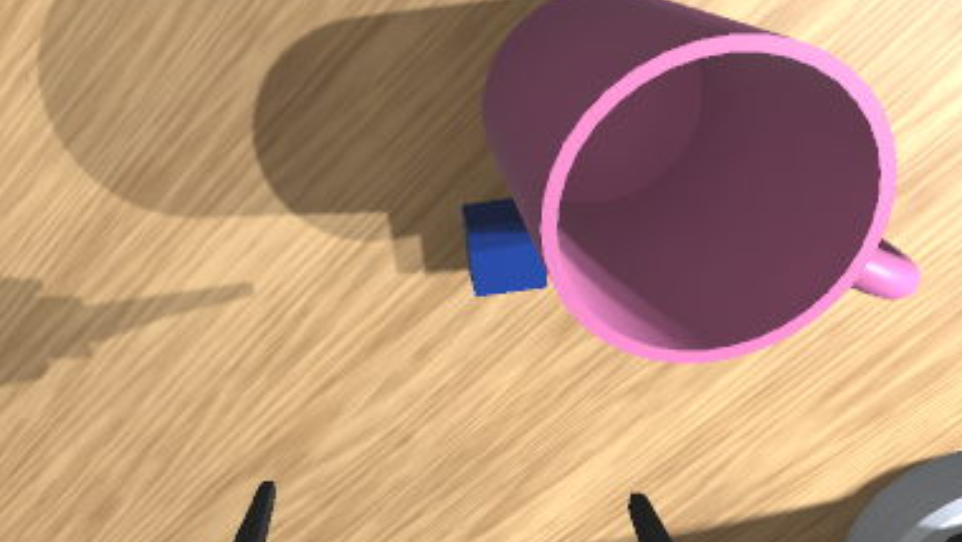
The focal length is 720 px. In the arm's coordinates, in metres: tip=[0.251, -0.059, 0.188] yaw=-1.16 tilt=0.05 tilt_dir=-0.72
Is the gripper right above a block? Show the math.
Block: at (499, 249)
Spot straight below the gripper: (421, 241)
Gap right in the image ≈ 0.021 m
Gap up in the image ≈ 0.006 m
Image right, in the arm's axes = (cos(yaw), sin(yaw)) = (cos(-1.16), sin(-1.16)) = (0.399, -0.917)
Image up, in the arm's axes = (-sin(yaw), cos(yaw)) = (0.917, 0.399)
Move = gap right · image right + gap up · image up = 0.021 · (0.399, -0.917) + 0.006 · (0.917, 0.399) = (0.014, -0.017) m
Target = tip + move = (0.251, -0.059) + (0.014, -0.017) = (0.265, -0.076) m
Length of the move = √(0.014² + (-0.017)²) = 0.022 m
Lined up (within 0.02 m)? 0.022 ≥ 0.02, so no
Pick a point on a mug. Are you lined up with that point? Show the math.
Mug: at (692, 173)
Spot straight below the gripper: (421, 241)
Gap right in the image ≈ 0.074 m
Gap up in the image ≈ 0.029 m
Image right, in the arm's axes = (cos(yaw), sin(yaw)) = (cos(-1.16), sin(-1.16)) = (0.399, -0.917)
Image up, in the arm's axes = (-sin(yaw), cos(yaw)) = (0.917, 0.399)
Move = gap right · image right + gap up · image up = 0.074 · (0.399, -0.917) + 0.029 · (0.917, 0.399) = (0.056, -0.056) m
Target = tip + move = (0.251, -0.059) + (0.056, -0.056) = (0.307, -0.115) m
Length of the move = √(0.056² + (-0.056)²) = 0.079 m
Lined up (within 0.02 m)? 0.079 ≥ 0.02, so no
